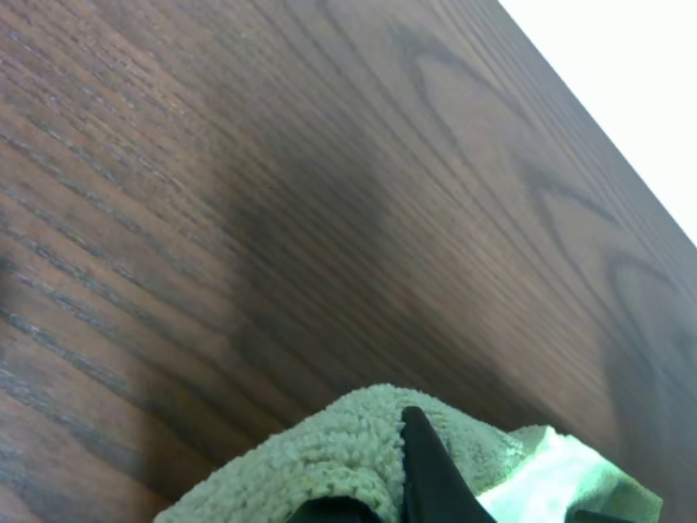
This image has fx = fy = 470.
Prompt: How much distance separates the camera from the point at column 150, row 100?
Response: 17.5 centimetres

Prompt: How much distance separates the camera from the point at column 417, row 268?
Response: 22.6 centimetres

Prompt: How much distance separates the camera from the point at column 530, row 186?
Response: 28.9 centimetres

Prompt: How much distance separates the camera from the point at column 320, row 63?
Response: 22.0 centimetres

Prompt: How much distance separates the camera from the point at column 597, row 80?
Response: 33.3 centimetres

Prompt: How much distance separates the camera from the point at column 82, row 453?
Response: 14.3 centimetres

